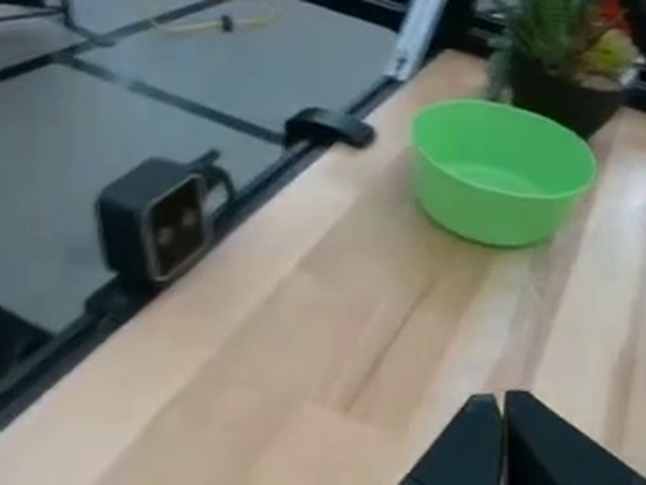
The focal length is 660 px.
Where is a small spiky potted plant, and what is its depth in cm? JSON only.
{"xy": [563, 58], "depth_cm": 46.8}
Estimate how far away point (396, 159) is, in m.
0.446
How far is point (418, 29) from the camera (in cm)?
54.9
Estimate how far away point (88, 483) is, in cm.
23.8
